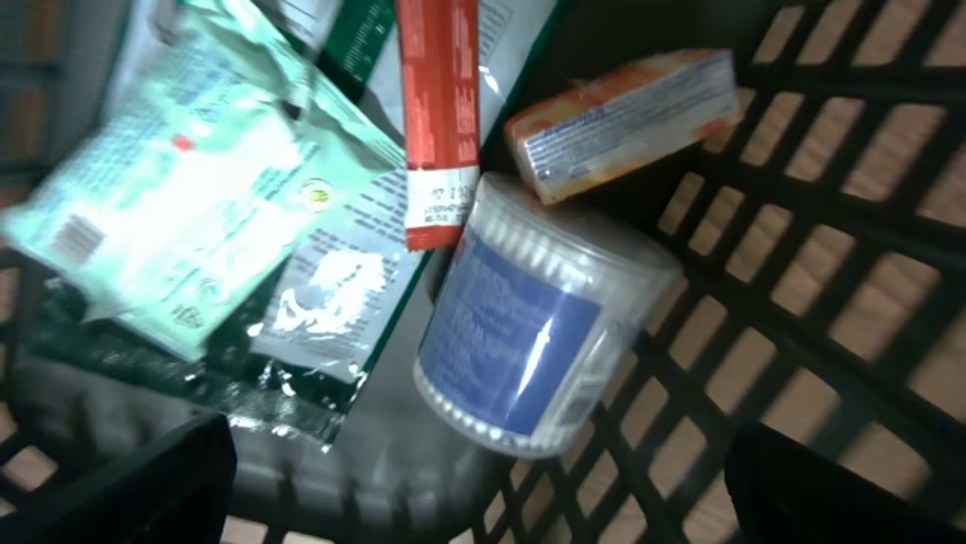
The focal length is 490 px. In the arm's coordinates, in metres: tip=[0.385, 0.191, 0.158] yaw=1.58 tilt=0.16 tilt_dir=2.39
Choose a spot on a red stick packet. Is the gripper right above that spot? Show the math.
Red stick packet: pixel (430, 138)
Going straight down, the gripper lands at: (458, 292)
Offset right in the image ~ -0.009 m
Offset up in the image ~ 0.050 m
Image right, in the arm's axes = (cos(yaw), sin(yaw)) = (cos(1.58), sin(1.58)) = (-0.009, 1.000)
Image up, in the arm's axes = (-sin(yaw), cos(yaw)) = (-1.000, -0.009)
Move = offset right * image right + offset up * image up = -0.009 * (-0.009, 1.000) + 0.050 * (-1.000, -0.009) = (-0.050, -0.009) m
Goal = tip + move = (0.385, 0.191) + (-0.050, -0.009) = (0.335, 0.182) m
Length of the move = sqrt((-0.050)**2 + (-0.009)**2) = 0.051 m
Lined up (within 0.02 m)? 0.051 >= 0.02, so no
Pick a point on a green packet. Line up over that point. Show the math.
Green packet: pixel (236, 148)
Going straight down, the gripper lands at: (458, 292)
Offset right in the image ~ -0.075 m
Offset up in the image ~ 0.048 m
Image right, in the arm's axes = (cos(yaw), sin(yaw)) = (cos(1.58), sin(1.58)) = (-0.009, 1.000)
Image up, in the arm's axes = (-sin(yaw), cos(yaw)) = (-1.000, -0.009)
Move = offset right * image right + offset up * image up = -0.075 * (-0.009, 1.000) + 0.048 * (-1.000, -0.009) = (-0.047, -0.075) m
Goal = tip + move = (0.385, 0.191) + (-0.047, -0.075) = (0.338, 0.116) m
Length of the move = sqrt((-0.047)**2 + (-0.075)**2) = 0.089 m
Lined up before moving (within 0.02 m)? 0.089 >= 0.02, so no
